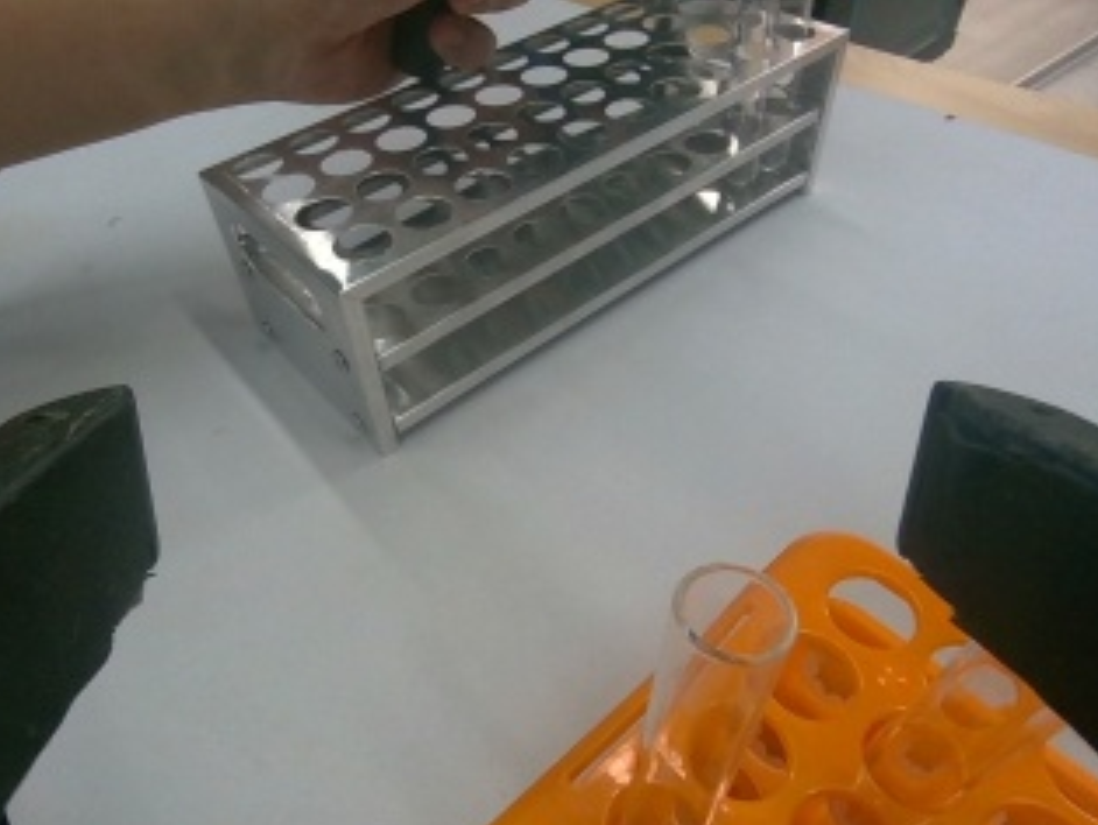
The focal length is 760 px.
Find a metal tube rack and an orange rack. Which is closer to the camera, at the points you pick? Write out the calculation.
Metal tube rack: at (459, 214), depth: about 23.7 cm
Orange rack: at (861, 669), depth: about 15.2 cm
Comparison: 15.2 < 23.7
Closer to the camera: orange rack
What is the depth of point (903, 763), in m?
0.136
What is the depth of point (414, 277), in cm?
25.3
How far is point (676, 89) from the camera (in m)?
0.284
